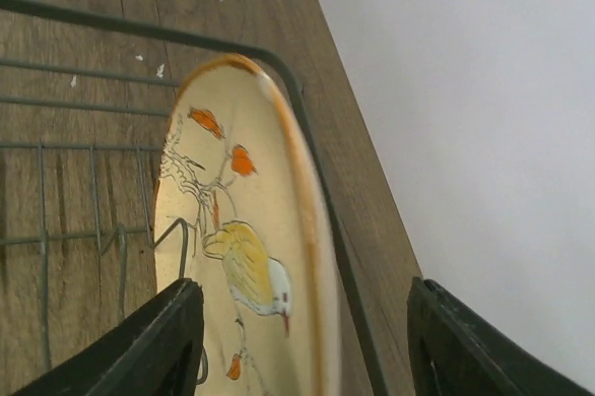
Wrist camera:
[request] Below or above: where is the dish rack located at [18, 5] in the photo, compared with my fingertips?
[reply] above
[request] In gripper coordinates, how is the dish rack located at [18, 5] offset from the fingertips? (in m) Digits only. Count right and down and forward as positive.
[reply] [-0.131, -0.060, 0.118]
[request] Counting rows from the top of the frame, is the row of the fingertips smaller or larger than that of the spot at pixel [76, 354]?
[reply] smaller
